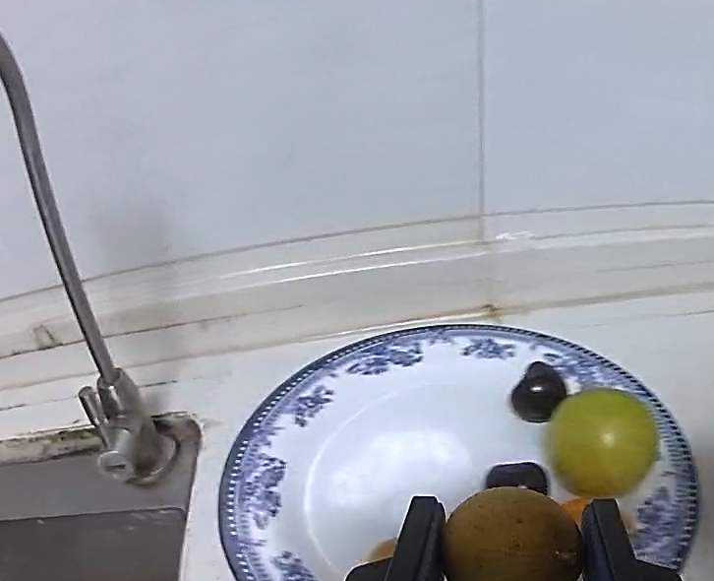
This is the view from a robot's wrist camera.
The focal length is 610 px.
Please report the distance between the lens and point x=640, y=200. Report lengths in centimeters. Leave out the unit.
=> 36.3
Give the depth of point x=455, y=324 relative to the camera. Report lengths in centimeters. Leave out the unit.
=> 38.1
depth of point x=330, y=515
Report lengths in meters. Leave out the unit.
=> 0.258
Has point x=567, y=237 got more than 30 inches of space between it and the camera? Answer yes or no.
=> no
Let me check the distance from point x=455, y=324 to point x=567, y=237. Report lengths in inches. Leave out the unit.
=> 3.6
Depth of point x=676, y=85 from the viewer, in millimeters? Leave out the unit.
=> 322
